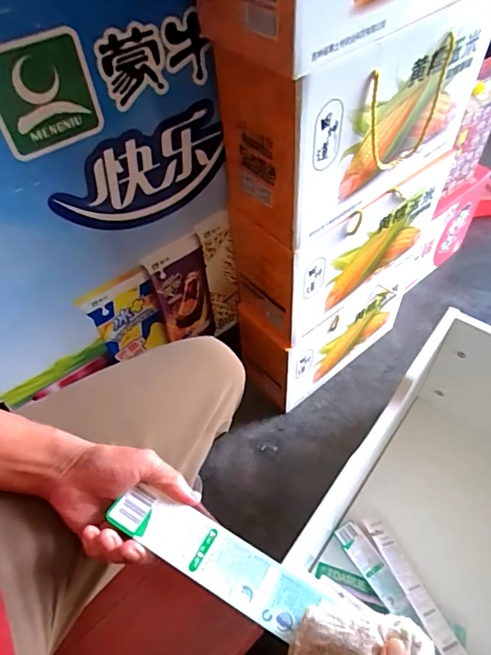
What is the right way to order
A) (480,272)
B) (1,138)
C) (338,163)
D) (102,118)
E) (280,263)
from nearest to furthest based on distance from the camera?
(1,138)
(102,118)
(338,163)
(280,263)
(480,272)

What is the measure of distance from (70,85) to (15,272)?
20.5 cm

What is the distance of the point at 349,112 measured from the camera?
0.49 metres

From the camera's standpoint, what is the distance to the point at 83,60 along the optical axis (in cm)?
43.5

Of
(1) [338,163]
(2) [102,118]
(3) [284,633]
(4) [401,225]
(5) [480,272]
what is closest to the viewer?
(3) [284,633]

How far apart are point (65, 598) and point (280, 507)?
1.598 feet

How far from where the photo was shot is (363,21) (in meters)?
0.42

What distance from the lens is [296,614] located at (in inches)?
13.15

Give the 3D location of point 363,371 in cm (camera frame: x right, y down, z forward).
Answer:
(25.5, 9.6, 97.3)

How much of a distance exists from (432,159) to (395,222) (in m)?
0.10

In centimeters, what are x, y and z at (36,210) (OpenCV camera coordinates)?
(-21.9, -12.3, 48.9)

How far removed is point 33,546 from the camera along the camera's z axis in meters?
0.37

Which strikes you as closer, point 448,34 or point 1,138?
point 1,138

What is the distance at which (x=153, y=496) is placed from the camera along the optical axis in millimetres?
377

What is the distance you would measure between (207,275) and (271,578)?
0.48 meters

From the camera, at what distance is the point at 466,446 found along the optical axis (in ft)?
2.82

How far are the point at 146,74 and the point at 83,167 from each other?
11.6 centimetres

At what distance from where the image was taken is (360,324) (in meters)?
0.88

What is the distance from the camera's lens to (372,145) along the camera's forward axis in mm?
549

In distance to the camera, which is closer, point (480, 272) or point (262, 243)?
point (262, 243)

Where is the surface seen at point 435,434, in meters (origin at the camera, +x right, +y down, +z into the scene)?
(0.376, 0.211, 0.884)

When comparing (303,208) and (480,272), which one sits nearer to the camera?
(303,208)

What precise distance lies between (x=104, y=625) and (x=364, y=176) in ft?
1.85
